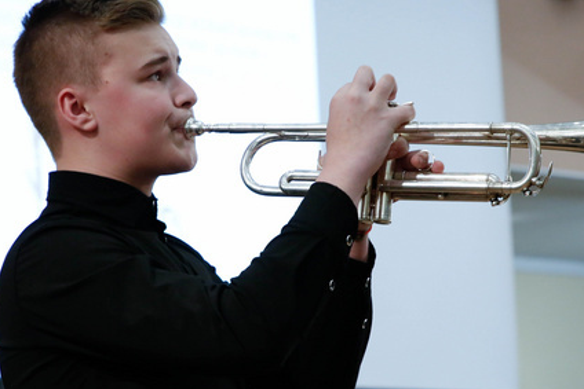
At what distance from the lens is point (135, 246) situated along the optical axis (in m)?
2.75

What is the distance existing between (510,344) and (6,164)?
2.57 m

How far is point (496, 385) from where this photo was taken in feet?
25.0

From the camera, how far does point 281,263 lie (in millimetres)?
2492

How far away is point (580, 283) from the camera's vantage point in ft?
47.3

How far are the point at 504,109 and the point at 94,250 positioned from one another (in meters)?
6.92

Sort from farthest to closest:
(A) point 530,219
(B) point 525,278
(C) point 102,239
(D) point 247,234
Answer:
(B) point 525,278 → (A) point 530,219 → (D) point 247,234 → (C) point 102,239

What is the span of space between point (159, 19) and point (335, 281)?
0.66 m

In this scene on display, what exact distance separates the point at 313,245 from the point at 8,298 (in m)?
0.41

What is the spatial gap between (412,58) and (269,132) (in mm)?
4262

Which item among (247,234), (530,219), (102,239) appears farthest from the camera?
(530,219)

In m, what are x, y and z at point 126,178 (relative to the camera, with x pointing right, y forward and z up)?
(-0.23, 2.90, 0.02)

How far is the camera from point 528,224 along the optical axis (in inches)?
471

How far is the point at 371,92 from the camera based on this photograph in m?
2.78

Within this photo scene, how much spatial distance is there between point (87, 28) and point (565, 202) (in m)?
8.14

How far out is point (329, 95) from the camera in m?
7.04

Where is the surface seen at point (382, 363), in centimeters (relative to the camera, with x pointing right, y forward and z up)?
(30, 711, -57)

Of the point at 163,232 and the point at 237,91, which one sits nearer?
the point at 163,232

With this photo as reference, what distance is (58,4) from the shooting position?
3.06m

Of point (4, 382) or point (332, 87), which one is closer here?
point (4, 382)

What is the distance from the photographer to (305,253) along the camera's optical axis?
2507mm

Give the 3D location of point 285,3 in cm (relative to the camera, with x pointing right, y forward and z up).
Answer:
(-2, 701, 63)
